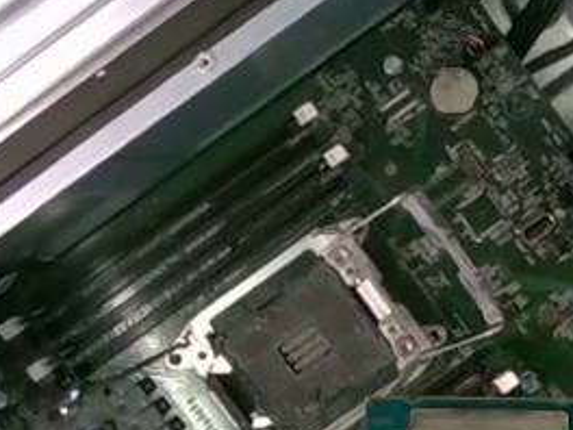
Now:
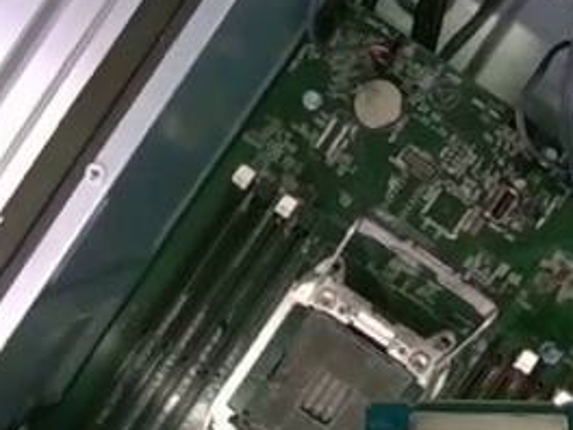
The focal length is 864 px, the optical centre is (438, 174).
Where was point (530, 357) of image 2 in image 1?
[511, 379]
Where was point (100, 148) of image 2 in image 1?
[217, 41]
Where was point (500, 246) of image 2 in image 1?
[518, 265]
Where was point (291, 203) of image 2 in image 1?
[342, 154]
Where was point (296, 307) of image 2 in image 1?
[307, 253]
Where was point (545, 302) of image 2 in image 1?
[541, 333]
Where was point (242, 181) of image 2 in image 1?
[302, 117]
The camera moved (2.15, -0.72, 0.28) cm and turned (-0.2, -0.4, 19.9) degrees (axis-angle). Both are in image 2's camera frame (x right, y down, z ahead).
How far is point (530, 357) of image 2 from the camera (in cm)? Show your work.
In image 1: (511, 379)
Lens distortion: small
Without the rotation = (511, 379) rotated by (0.2, 0.4, -19.9) degrees = (582, 338)
Parallax in x = 582 - 530 = 52 px
Pixels from centre = 582 - 438 = 144 px
Depth = (focal length * move right - pixels from centre * move ahead) / parallax = (864 * 2.15 - 144 * 0.28) / 52 = (1857.6 - 40.32) / 52 = 1817.28 / 52 = 34.9 cm
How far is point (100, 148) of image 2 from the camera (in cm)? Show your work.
In image 1: (217, 41)
Lens distortion: small
Without the rotation = (217, 41) rotated by (0.2, 0.4, -19.9) degrees = (191, 120)
Parallax in x = 191 - 100 = 91 px
Pixels from centre = 191 - 438 = -247 px
Depth = (focal length * move right - pixels from centre * move ahead) / parallax = (864 * 2.15 - (-247) * 0.28) / 91 = (1857.6 - (-69.16)) / 91 = 1926.76 / 91 = 21.2 cm
